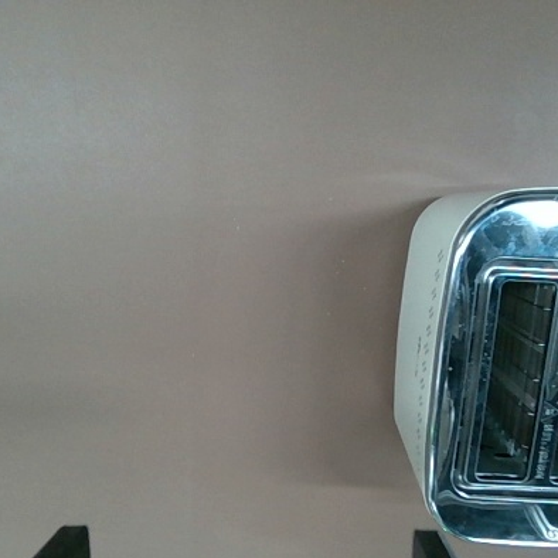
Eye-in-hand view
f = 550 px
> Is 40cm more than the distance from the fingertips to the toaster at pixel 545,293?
yes
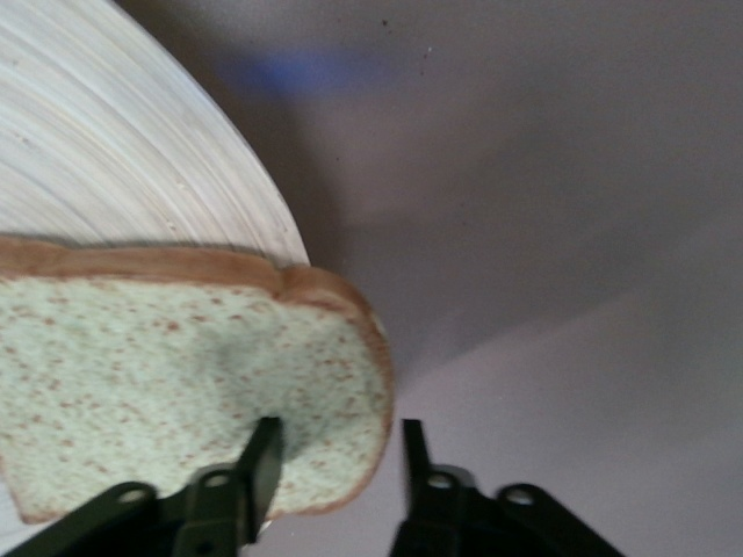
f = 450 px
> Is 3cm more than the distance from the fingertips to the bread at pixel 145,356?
no
